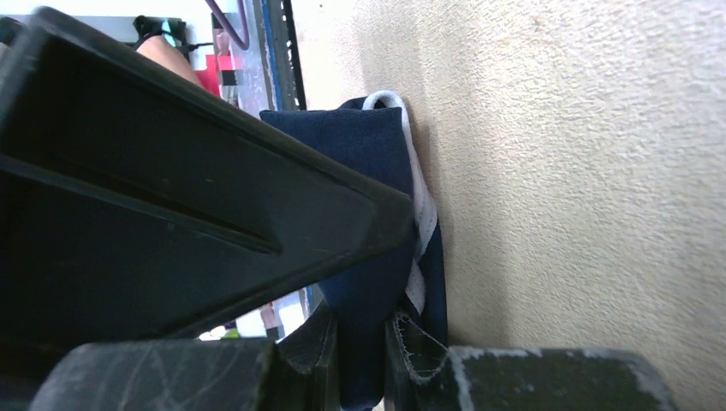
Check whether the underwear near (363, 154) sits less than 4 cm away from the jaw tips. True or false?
False
